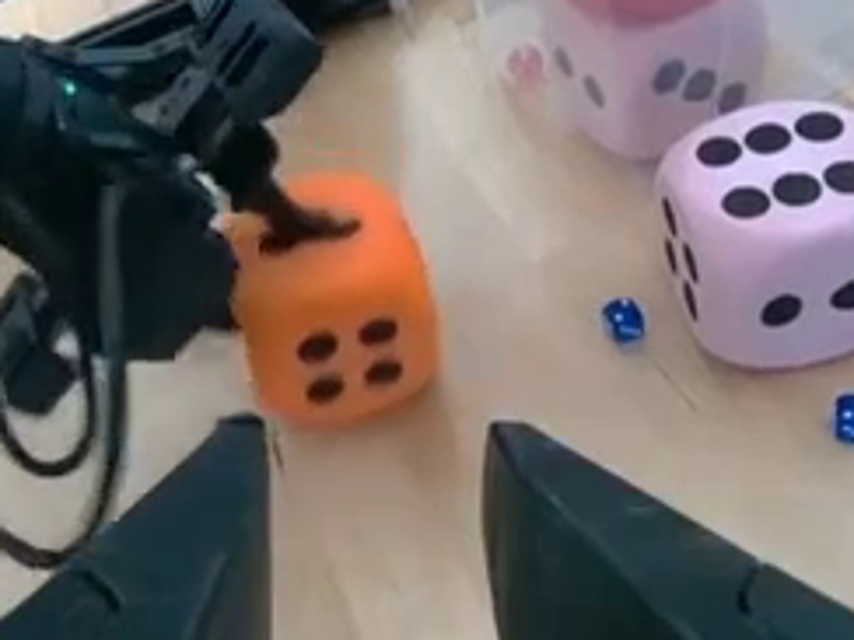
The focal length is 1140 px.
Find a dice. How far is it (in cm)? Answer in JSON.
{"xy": [337, 320], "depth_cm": 45.0}
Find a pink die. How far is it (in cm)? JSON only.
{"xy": [789, 194], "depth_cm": 42.0}
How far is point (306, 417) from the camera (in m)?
0.497
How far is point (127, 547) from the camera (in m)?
0.077
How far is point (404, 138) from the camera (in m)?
0.621
